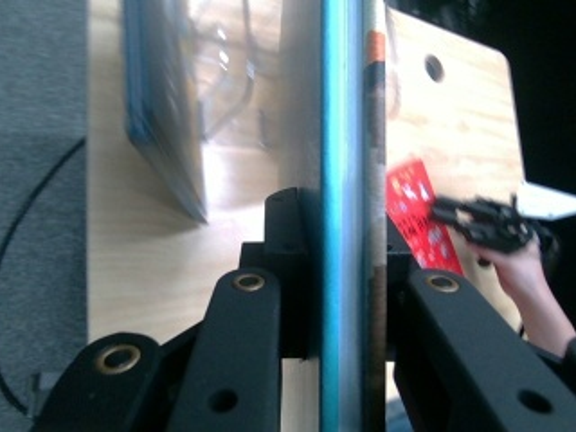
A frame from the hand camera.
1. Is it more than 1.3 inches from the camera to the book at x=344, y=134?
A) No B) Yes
B)
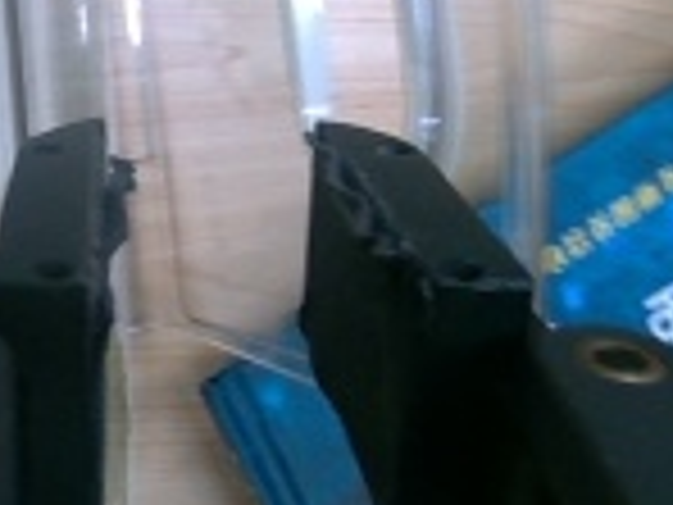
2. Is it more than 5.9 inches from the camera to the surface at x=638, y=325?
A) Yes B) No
A)
